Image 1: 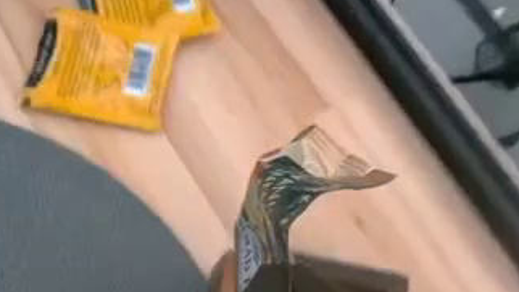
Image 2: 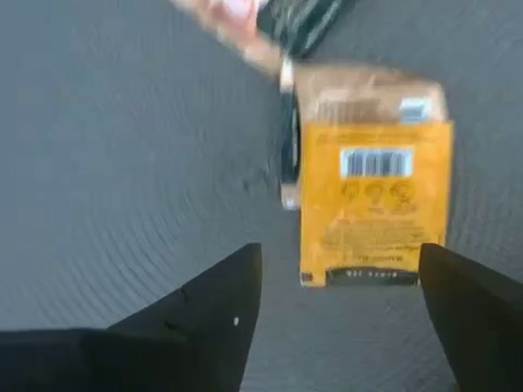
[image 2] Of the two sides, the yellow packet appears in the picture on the right.
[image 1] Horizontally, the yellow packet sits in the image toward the left.
